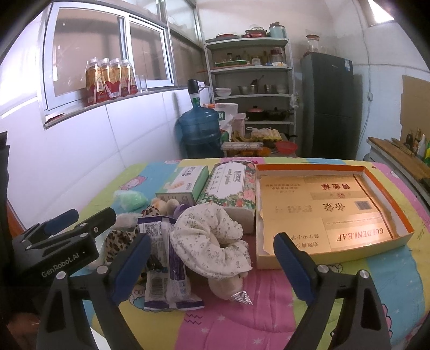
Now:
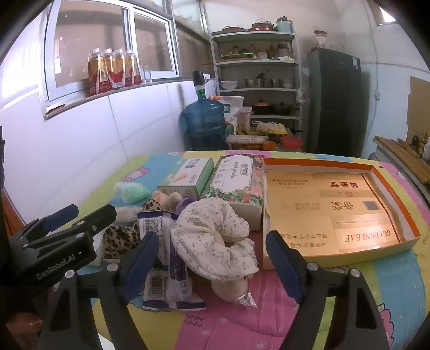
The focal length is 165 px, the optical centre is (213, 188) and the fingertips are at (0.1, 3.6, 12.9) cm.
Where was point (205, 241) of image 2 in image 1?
[201, 242]
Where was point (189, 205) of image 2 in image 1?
[186, 210]
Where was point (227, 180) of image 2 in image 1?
[221, 186]
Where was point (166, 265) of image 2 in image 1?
[166, 267]
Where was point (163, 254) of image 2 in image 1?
[162, 256]
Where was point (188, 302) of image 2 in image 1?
[187, 301]
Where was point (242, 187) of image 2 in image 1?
[235, 193]
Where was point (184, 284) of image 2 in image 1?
[183, 284]
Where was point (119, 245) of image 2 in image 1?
[121, 249]
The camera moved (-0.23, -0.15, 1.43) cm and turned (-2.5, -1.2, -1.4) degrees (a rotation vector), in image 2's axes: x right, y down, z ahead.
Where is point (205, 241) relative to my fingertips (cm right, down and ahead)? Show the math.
In image 1: (201, 242)
Lens distortion: small
With the camera's turn undone = (201, 242) rotated by (2.5, 1.2, 1.4) degrees = (203, 234)
Disparity in y = 234 - 241 = -7 px, too small to triangulate
Depth by eye ≈ 13.1 cm
Right of the camera ≈ -0.6 cm
Down from the camera ≈ 4.4 cm
Offset = (right, down, depth) - fingertips = (-0.6, 4.4, 13.1) - (0.1, 3.6, 12.9) = (-0.7, 0.8, 0.2) cm
Is that point where the fingertips would close? yes
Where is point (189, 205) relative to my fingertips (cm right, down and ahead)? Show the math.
In image 1: (186, 210)
Lens distortion: small
With the camera's turn undone = (186, 210) rotated by (2.5, 1.2, 1.4) degrees = (189, 202)
Disparity in y = 202 - 205 = -3 px, too small to triangulate
Depth by eye ≈ 16.6 cm
Right of the camera = (x - centre x) * depth / focal length = (189 - 213) * 16.6 / 165 = -2.4 cm
Down from the camera = (y - centre y) * depth / focal length = (205 - 188) * 16.6 / 165 = 1.7 cm
Offset = (right, down, depth) - fingertips = (-2.4, 1.7, 16.6) - (0.1, 3.6, 12.9) = (-2.5, -1.9, 3.7) cm
Is that point where the fingertips would close? no
